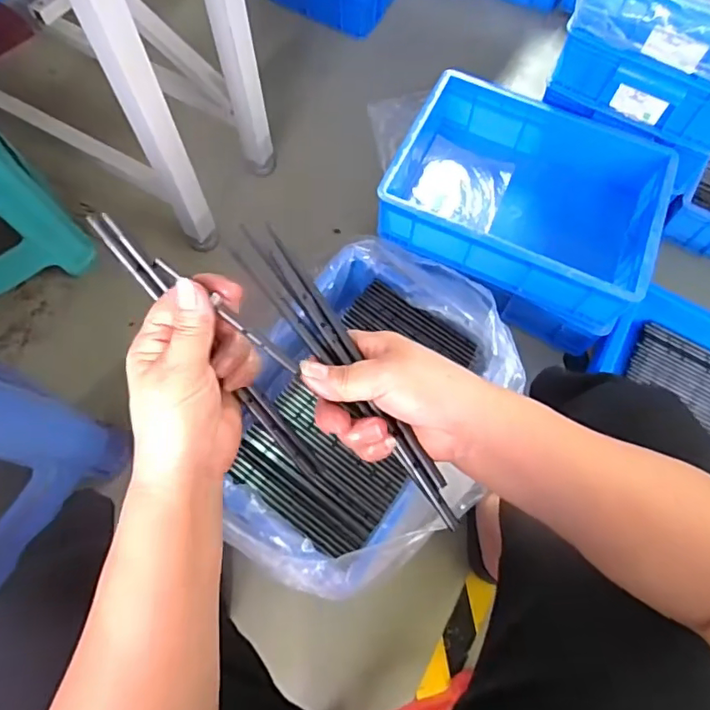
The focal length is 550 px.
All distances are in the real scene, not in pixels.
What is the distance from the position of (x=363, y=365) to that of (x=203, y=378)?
98 mm

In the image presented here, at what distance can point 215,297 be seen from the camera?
1.132 ft

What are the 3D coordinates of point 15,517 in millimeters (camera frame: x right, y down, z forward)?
(-401, 190, 693)

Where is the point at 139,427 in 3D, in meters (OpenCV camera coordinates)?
(-0.126, 0.041, 0.334)

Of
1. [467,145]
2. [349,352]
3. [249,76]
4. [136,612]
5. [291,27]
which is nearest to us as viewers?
[136,612]

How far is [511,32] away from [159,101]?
991mm

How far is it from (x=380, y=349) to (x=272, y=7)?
4.191ft

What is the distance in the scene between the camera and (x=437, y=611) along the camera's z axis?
0.802 meters

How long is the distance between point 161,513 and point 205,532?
0.110ft

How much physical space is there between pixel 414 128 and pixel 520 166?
23.0cm

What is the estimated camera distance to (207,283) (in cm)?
34.5

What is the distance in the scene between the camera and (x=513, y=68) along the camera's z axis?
3.993ft

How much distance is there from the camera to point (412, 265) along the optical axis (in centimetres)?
85.9

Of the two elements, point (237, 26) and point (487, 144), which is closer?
point (237, 26)

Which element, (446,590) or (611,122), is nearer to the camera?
(446,590)

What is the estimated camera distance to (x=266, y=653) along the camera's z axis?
77.4 cm

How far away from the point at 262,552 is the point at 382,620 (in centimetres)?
21.8

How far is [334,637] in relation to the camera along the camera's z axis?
0.799 metres

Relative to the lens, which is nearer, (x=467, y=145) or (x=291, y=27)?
(x=467, y=145)

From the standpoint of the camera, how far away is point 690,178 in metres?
0.961

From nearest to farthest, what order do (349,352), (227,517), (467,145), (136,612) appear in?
(136,612)
(349,352)
(227,517)
(467,145)

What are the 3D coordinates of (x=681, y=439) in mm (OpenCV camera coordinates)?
(253, 65, 418)

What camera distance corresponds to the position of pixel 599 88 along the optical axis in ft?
2.888
